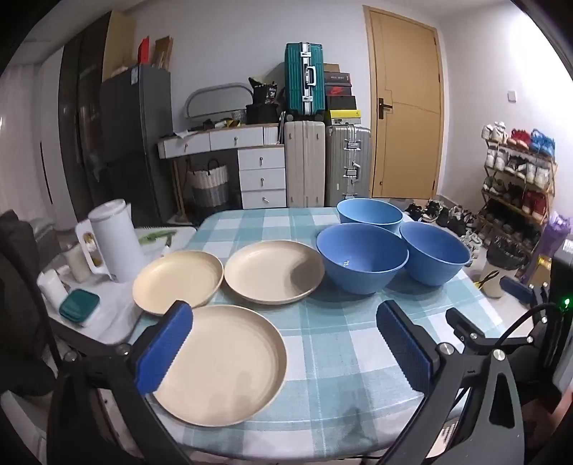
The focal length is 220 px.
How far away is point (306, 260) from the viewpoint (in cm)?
46.5

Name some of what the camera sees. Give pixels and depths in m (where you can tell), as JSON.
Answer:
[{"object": "green-lidded box", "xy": [78, 304]}, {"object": "white kettle", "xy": [114, 241], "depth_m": 0.480}, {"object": "checked tablecloth", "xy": [322, 343], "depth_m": 0.295}]

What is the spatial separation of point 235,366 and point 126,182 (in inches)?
74.79

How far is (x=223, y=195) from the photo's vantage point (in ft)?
5.620

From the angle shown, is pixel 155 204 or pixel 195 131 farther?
pixel 155 204

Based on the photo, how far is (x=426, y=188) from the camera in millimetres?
2145

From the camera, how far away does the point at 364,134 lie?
1.420m

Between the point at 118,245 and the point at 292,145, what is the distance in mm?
1305

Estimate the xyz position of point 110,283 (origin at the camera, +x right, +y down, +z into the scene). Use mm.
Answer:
(-543, 142, 518)

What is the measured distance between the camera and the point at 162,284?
40.0cm

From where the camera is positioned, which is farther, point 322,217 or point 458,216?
point 458,216

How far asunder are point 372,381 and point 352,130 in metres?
1.572

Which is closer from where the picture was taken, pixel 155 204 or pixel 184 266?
pixel 184 266

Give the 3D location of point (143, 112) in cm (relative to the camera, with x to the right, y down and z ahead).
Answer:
(-109.3, -97.4, 125.1)

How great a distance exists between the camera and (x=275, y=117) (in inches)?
56.80

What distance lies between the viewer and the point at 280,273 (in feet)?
1.443

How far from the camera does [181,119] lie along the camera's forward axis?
5.622ft

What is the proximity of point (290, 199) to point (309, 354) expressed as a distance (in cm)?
147.5
